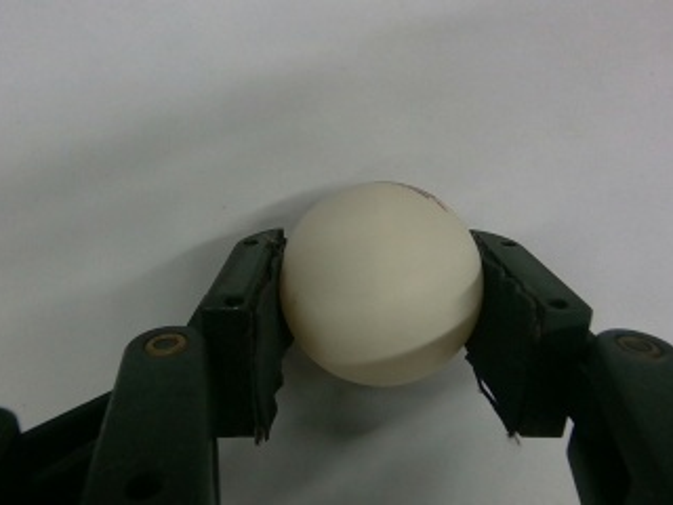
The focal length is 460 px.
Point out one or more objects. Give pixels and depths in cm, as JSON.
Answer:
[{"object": "small white plastic ball", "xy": [381, 283], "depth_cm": 6.9}]

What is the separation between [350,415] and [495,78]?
3.75 inches

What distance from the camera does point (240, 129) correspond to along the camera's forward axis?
0.379 feet

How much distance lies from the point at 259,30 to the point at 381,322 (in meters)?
0.092

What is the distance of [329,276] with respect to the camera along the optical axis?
7.0 centimetres

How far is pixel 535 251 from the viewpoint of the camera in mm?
115

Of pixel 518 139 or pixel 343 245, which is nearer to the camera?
pixel 343 245

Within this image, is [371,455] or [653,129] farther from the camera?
[653,129]

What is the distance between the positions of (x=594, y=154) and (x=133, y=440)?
4.91 inches

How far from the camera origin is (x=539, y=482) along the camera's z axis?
10.4 cm

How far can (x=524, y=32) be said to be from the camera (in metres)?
0.127

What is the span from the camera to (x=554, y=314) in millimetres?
62

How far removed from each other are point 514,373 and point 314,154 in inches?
2.80

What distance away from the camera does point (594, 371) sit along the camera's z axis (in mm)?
61

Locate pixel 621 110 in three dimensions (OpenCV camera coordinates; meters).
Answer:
(0.078, -0.039, 0.124)

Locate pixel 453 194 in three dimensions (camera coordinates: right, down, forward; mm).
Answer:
(30, -15, 116)

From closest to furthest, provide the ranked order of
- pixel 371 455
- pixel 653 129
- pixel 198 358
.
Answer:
1. pixel 198 358
2. pixel 371 455
3. pixel 653 129

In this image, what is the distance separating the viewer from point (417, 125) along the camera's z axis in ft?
0.391
